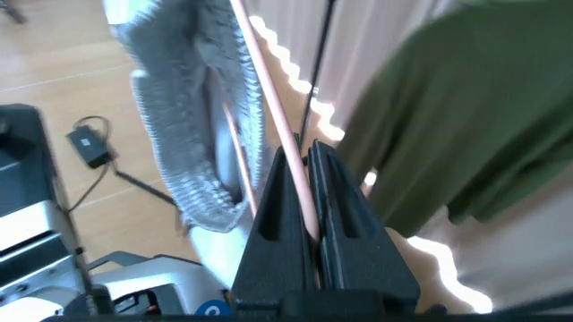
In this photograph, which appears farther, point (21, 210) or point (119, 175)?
point (119, 175)

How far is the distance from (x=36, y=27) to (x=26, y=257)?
7.172 ft

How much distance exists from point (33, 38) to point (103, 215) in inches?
56.34

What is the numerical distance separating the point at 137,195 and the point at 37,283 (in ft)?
2.881

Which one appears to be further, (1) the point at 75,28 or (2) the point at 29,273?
(1) the point at 75,28

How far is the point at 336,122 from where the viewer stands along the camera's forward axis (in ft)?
4.461

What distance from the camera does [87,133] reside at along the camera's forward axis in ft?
4.321

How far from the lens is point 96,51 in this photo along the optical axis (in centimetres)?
172.5

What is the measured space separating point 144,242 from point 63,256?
2.511 ft

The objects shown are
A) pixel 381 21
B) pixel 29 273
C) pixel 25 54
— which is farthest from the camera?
pixel 25 54

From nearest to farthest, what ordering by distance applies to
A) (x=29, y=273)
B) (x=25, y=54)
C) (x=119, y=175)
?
(x=29, y=273), (x=119, y=175), (x=25, y=54)

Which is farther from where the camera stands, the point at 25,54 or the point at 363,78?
the point at 25,54

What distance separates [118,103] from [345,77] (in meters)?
1.142

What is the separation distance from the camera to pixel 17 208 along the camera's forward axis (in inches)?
15.19

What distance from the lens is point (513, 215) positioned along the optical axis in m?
0.824

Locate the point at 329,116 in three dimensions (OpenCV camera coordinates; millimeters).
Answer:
(208, -218, 1404)

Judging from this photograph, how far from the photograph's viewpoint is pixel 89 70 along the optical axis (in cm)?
163.4

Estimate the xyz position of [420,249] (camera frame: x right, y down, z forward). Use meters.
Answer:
(0.485, 0.313, 1.051)

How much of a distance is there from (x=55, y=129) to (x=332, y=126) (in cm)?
133.0

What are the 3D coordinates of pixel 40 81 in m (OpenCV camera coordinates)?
(-1.335, -0.440, 1.579)

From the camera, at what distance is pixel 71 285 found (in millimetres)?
376

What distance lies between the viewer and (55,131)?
4.547 feet

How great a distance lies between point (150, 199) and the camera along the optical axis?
3.903 ft
